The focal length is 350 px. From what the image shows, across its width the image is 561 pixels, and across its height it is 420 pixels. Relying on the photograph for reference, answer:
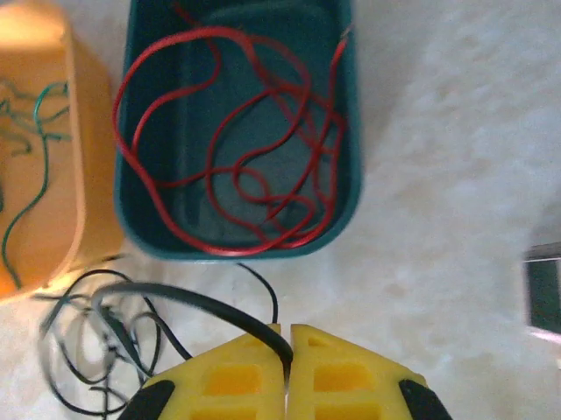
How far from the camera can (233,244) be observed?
27.1 cm

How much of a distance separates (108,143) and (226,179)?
0.348 feet

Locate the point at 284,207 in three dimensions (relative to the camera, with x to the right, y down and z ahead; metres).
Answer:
(0.003, -0.005, 0.270)

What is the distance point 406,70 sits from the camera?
0.913 feet

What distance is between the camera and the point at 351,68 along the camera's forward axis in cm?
21.6

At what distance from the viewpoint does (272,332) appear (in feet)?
0.249

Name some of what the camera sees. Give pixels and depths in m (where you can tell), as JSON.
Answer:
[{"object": "teal bin", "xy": [354, 131], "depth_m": 0.208}, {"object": "red cable", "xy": [335, 114]}, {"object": "black cable", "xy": [210, 308]}]

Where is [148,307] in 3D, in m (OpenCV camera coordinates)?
(-0.107, 0.076, 0.279)

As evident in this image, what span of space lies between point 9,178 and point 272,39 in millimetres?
279

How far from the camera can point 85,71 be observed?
0.908ft

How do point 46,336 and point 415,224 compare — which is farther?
point 46,336

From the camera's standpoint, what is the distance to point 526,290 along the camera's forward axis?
226mm

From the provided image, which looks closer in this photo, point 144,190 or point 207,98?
point 144,190

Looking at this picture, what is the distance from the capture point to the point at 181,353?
0.261 m

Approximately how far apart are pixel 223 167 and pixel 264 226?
0.198ft

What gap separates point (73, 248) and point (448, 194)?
0.871 feet

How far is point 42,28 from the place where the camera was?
29.9 cm
